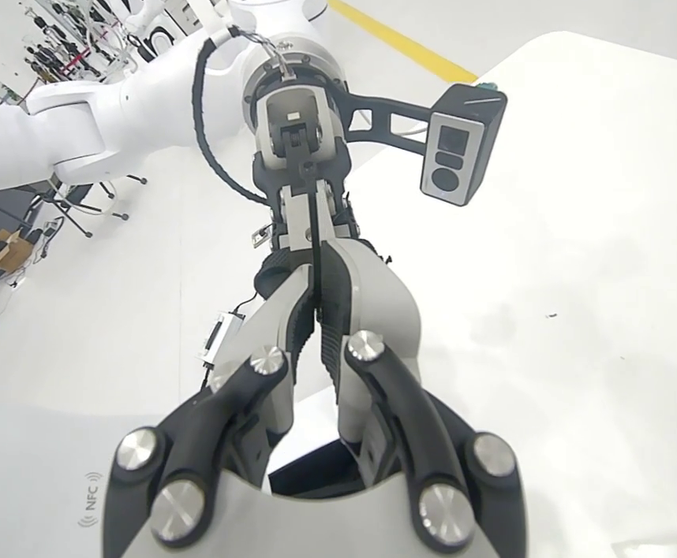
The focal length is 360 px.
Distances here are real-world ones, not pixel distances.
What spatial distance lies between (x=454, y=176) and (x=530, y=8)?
85.74 inches

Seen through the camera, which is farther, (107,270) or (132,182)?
(132,182)

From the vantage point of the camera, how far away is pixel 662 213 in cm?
45.5

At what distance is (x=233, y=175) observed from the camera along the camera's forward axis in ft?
8.021

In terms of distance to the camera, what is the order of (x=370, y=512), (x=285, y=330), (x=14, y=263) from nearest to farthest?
(x=370, y=512), (x=285, y=330), (x=14, y=263)

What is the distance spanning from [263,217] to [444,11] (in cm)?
166.7

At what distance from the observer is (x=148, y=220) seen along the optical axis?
2752 mm

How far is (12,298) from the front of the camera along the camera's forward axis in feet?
11.278

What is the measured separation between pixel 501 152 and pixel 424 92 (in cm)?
147.6

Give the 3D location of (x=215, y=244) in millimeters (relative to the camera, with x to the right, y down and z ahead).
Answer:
(-760, -216, 2101)

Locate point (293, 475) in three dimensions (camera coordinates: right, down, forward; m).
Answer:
(-0.107, 0.451, 0.828)

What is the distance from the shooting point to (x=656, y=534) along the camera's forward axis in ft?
1.116

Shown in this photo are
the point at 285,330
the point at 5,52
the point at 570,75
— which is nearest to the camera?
the point at 285,330

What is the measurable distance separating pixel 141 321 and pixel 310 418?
5.472 ft

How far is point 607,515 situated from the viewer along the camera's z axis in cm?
36.0

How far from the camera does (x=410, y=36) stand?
2.166 m

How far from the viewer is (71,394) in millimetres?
2086

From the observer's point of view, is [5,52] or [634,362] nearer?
[634,362]

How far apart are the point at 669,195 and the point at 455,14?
2.157 metres

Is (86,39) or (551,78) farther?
(86,39)

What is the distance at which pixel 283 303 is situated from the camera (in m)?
0.109

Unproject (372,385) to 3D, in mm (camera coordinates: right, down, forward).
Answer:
(8, 24, 84)

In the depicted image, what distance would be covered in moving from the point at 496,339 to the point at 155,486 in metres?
0.476
